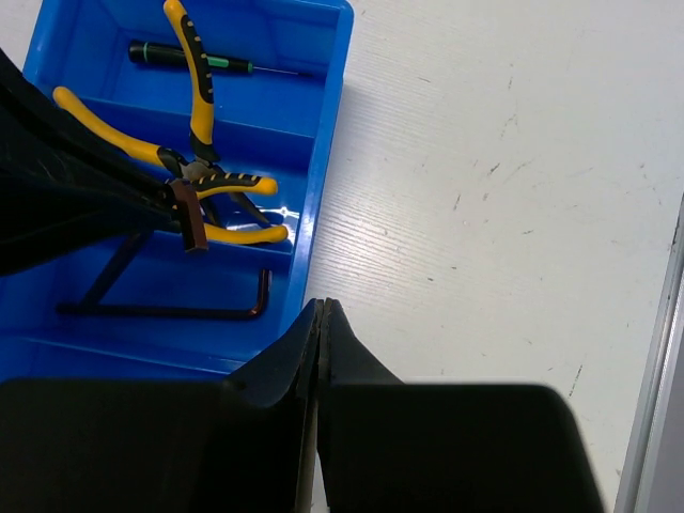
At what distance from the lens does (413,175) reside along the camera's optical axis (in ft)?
1.146

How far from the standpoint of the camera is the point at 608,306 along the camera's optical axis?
13.50 inches

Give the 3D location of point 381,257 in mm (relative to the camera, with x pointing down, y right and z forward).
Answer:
(-5, 31, 339)

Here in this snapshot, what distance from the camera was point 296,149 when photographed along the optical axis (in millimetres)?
306

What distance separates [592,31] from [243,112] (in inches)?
12.64

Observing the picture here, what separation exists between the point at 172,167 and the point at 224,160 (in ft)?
0.174

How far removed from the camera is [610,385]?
1.099ft

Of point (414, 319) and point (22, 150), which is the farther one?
point (414, 319)

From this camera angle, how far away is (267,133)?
291 millimetres

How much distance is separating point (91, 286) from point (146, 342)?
0.061 meters

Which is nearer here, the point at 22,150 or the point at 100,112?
the point at 22,150

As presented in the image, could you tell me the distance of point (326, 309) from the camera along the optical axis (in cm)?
13.4

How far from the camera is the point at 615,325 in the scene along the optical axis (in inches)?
13.44

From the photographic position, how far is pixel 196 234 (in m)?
0.182

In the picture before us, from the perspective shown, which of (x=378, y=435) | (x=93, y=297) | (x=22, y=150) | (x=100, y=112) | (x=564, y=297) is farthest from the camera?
(x=564, y=297)

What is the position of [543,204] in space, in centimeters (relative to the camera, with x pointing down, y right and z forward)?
(-4.9, 17.0, 35.1)

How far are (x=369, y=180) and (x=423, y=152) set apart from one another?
0.053 metres

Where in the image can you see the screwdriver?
(179, 56)
